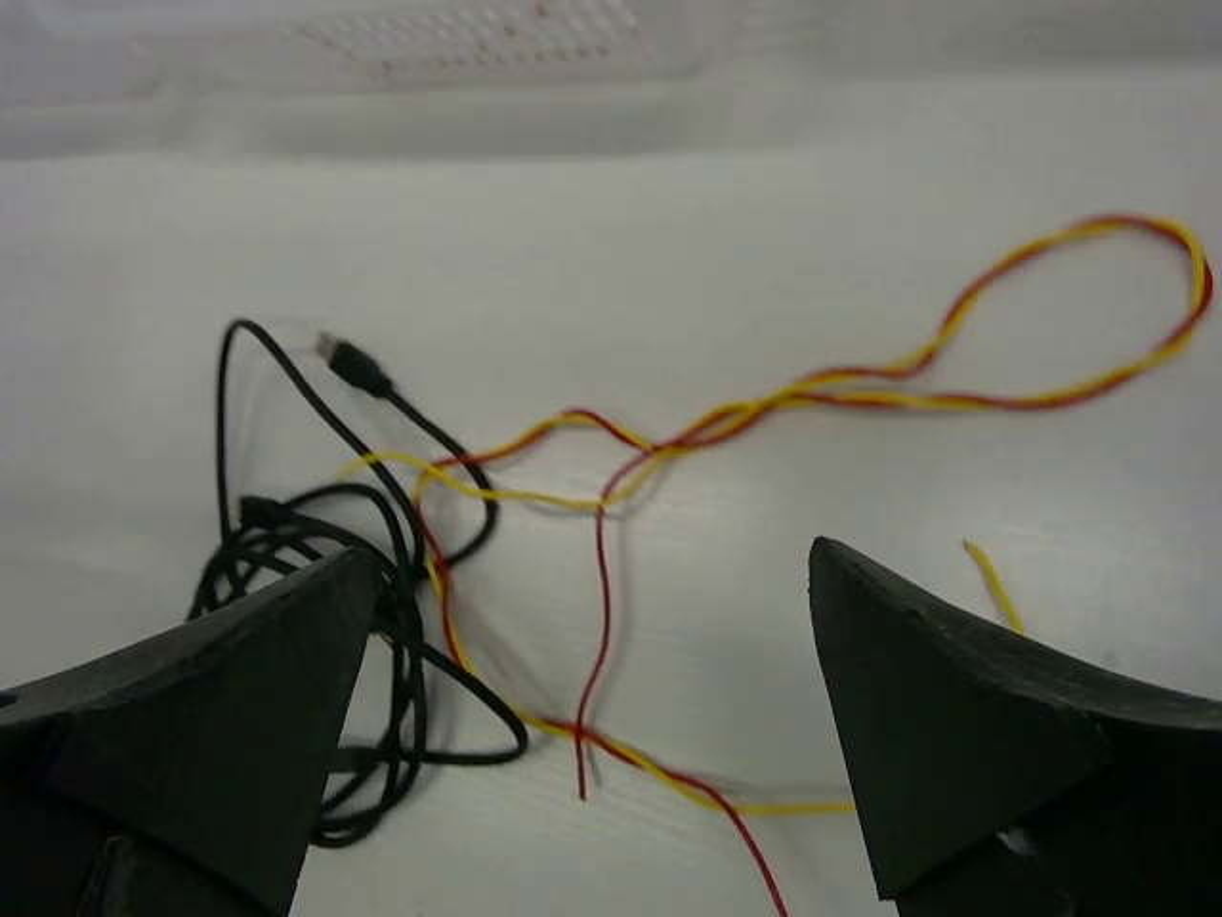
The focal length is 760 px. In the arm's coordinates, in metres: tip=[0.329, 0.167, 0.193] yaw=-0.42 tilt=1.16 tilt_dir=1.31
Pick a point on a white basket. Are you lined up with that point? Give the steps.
White basket: at (520, 29)
Spot straight below the gripper: (743, 612)
Gap right in the picture ≈ -0.074 m
Gap up in the picture ≈ 0.252 m
Picture right, in the arm's axes = (cos(yaw), sin(yaw)) = (cos(-0.42), sin(-0.42)) = (0.913, -0.408)
Picture up, in the arm's axes = (-sin(yaw), cos(yaw)) = (0.408, 0.913)
Move = gap right × picture right + gap up × picture up = -0.074 × (0.913, -0.408) + 0.252 × (0.408, 0.913) = (0.035, 0.260) m
Target = tip + move = (0.329, 0.167) + (0.035, 0.260) = (0.364, 0.427) m
Distance to move = √(0.035² + 0.260²) = 0.262 m
Lined up (within 0.02 m)? 0.262 ≥ 0.02, so no
